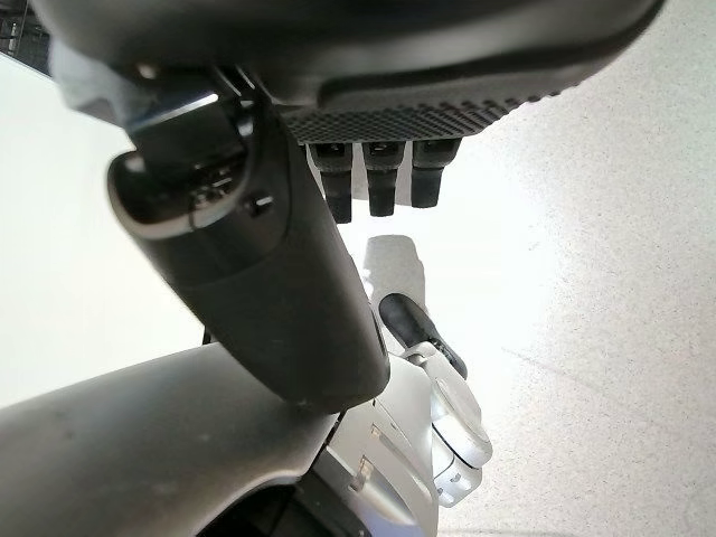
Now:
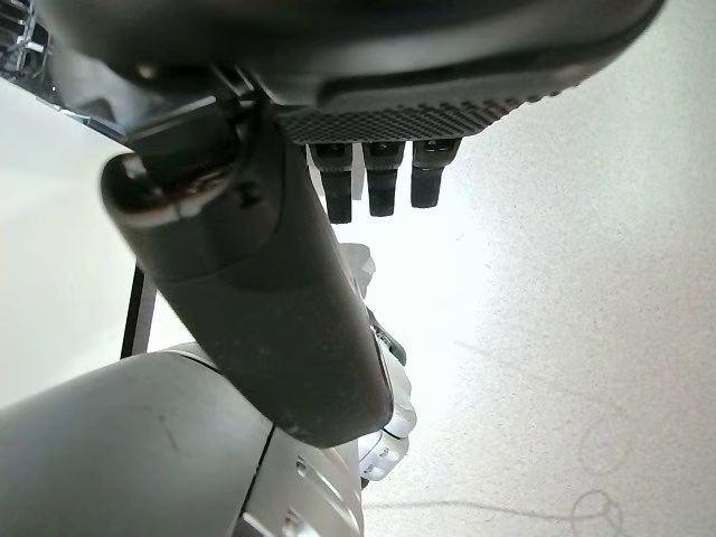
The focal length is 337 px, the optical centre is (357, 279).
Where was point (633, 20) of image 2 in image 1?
on the gripper
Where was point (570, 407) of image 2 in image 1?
[654, 440]
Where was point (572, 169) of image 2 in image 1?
[670, 173]
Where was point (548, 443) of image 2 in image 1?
[626, 476]
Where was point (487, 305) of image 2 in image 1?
[561, 323]
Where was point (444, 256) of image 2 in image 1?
[515, 268]
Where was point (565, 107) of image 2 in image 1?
[664, 104]
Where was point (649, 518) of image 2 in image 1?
out of view
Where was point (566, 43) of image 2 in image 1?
on the gripper
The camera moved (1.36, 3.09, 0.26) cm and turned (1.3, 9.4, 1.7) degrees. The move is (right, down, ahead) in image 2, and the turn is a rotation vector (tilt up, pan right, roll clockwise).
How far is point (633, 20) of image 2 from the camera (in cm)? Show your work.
Same point in image 1: it moves with the camera, so can't triangulate
Depth ≈ 4.3 cm
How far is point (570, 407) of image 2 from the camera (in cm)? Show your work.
Same point in image 1: (654, 440)
Lens distortion: small
Corrected for the turn = (654, 440) rotated by (-1.3, -9.4, -1.7) degrees = (574, 423)
Shift in y = 423 - 407 = 16 px
Pixels from centre = 423 - 279 = 144 px
Depth = (focal length · move down - pixels from centre · move ahead) / shift = (337 · 3.09 - 144 · 0.26) / 16 = (1041.33 - 37.44) / 16 = 1003.89 / 16 = 62.7 cm
